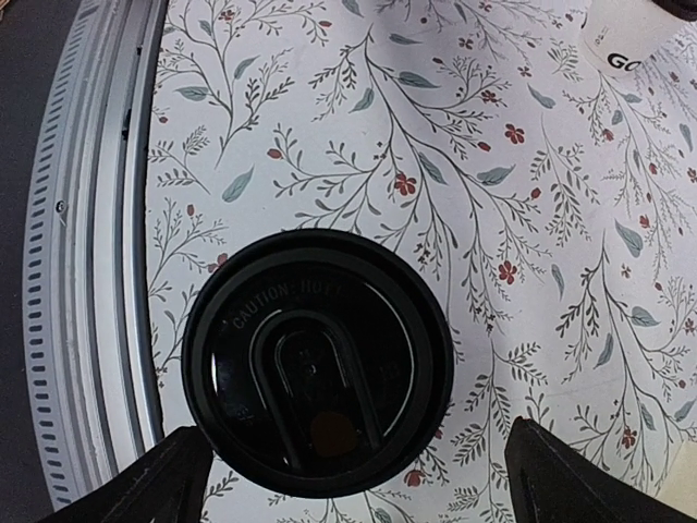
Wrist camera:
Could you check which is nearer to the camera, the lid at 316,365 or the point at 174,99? the lid at 316,365
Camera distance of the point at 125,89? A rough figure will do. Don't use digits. ten inches
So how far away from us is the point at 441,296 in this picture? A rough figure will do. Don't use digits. nine inches
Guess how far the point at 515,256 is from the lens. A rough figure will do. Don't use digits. nine inches
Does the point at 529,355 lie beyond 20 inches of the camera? no
